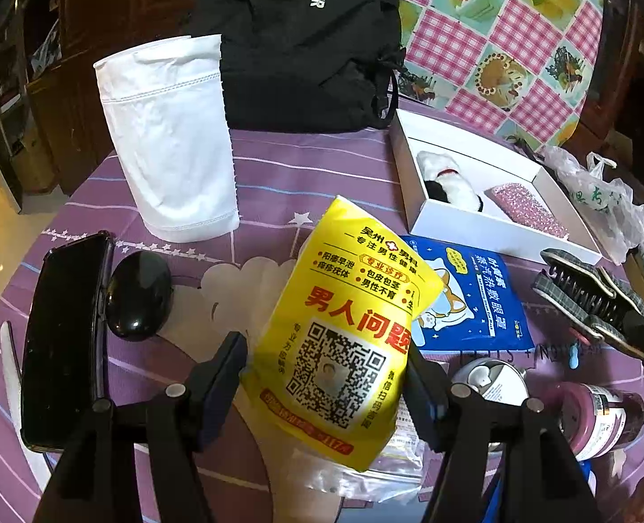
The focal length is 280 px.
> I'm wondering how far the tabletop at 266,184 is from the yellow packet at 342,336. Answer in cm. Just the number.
17.8
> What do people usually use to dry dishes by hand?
A tea towel
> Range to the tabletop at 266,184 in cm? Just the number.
23.2
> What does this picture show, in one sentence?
It shows a black gripper at a yellow packet with a QR code, over a cluttered table with a purple cover.
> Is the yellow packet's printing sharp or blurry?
Fairly sharp and readable
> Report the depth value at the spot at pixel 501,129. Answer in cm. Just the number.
44.8
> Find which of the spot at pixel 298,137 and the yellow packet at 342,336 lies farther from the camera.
spot at pixel 298,137
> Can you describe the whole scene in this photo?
A table with a purple patterned cover is crowded with everyday items, including a black phone, a rounded black object like a computer mouse, a white cylindrical item, a hairbrush and an open white box. Two black gripper fingers reach in from the bottom, on either side of a yellow packet printed with a QR code. A black bag and a colourful patterned cloth with pink checks are at the back.
